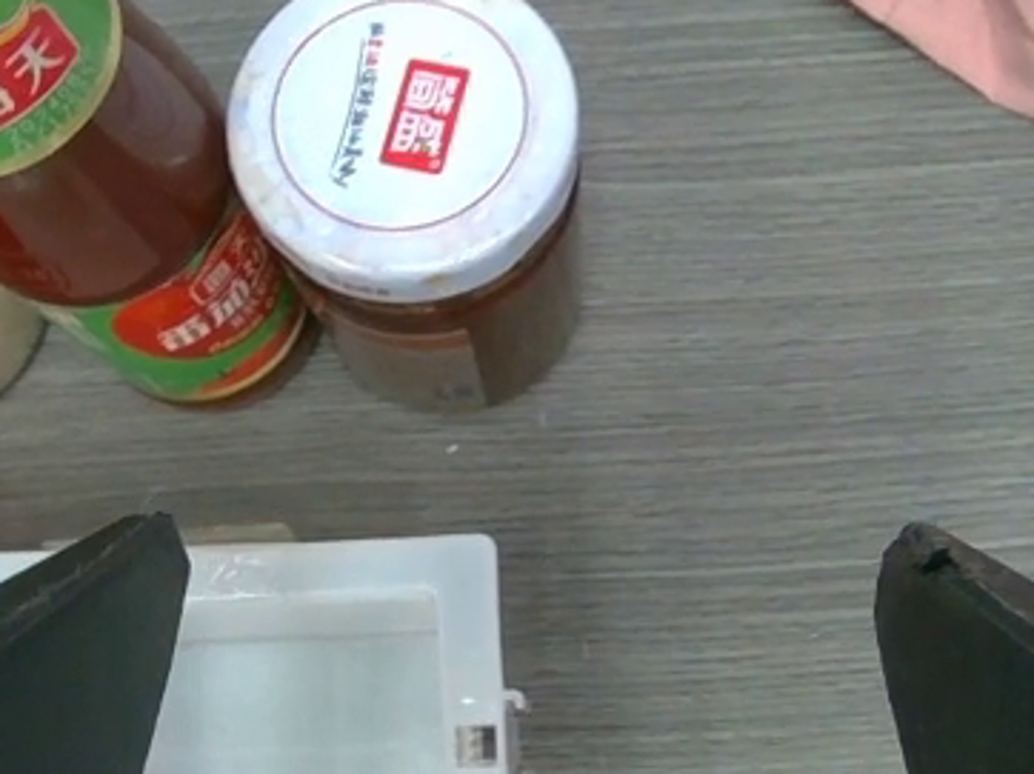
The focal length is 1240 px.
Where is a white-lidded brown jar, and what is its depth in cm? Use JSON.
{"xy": [401, 101], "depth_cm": 21.3}
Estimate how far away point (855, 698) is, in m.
0.278
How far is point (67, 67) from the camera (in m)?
0.173
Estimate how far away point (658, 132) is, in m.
0.314
